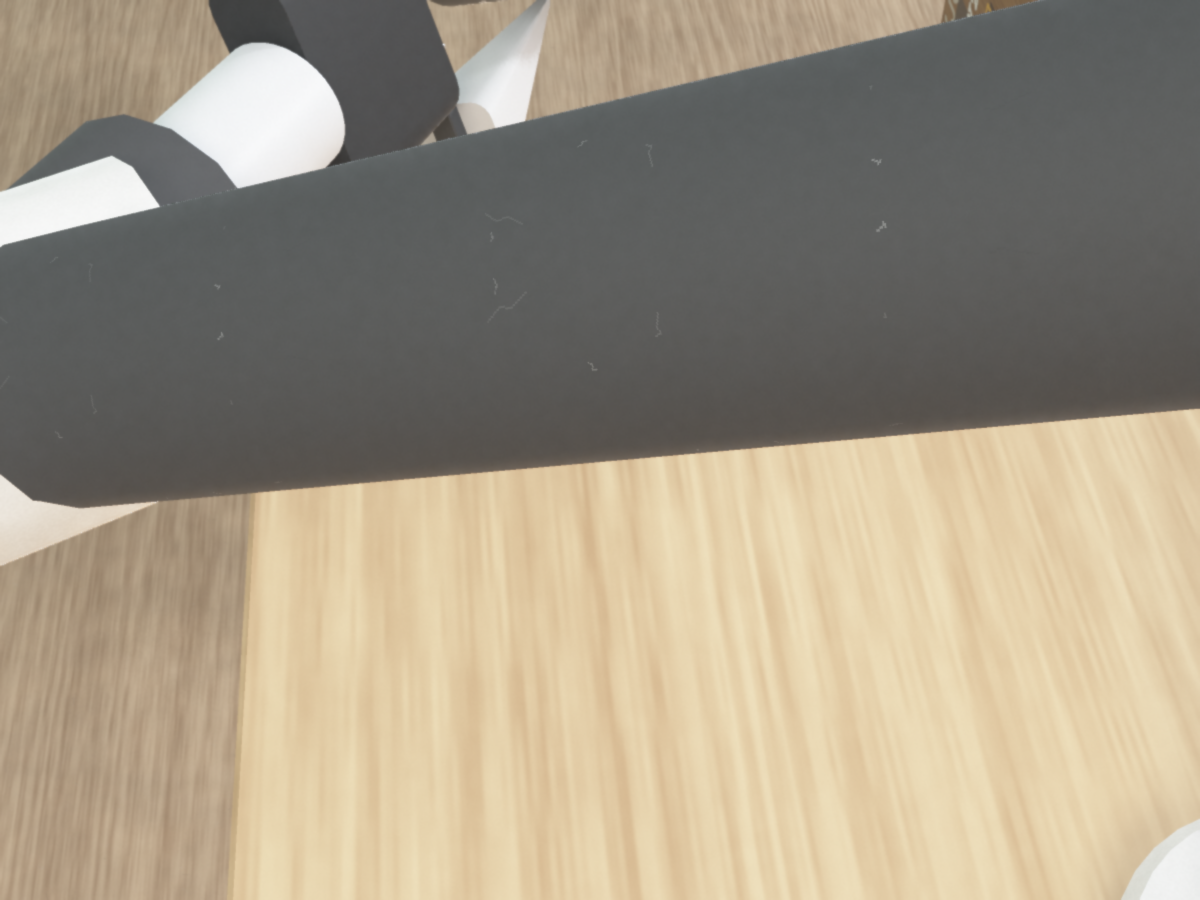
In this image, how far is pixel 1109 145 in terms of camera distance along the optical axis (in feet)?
0.767

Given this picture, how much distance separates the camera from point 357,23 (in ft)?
1.693

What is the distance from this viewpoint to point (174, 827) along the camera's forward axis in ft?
4.203

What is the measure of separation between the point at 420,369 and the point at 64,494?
120 millimetres

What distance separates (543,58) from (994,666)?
4.903 ft

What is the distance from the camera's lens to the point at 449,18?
1.994 meters

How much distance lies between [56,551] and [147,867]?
0.314m

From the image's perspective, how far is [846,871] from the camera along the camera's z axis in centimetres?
49.6

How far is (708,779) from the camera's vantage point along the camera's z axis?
516 mm

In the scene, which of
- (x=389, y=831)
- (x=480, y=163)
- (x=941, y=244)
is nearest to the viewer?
(x=941, y=244)

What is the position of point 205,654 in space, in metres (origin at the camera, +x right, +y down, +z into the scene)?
(-0.307, 0.159, 1.386)

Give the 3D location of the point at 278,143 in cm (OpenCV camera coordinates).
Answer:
(-8.6, -8.2, 47.8)

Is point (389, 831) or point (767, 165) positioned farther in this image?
point (389, 831)

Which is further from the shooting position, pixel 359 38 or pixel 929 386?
pixel 359 38

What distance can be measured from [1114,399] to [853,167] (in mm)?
50

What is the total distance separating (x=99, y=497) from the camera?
389mm

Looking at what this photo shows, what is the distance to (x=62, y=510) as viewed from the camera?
1.334 ft

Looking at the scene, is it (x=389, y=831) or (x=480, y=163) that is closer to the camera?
(x=480, y=163)

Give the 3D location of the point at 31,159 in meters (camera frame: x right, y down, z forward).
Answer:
(-0.576, -0.294, 1.804)

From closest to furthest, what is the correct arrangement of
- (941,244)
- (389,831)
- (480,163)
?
(941,244)
(480,163)
(389,831)

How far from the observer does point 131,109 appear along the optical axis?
73.44 inches

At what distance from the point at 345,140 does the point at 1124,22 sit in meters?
0.310

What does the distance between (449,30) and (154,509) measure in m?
0.740
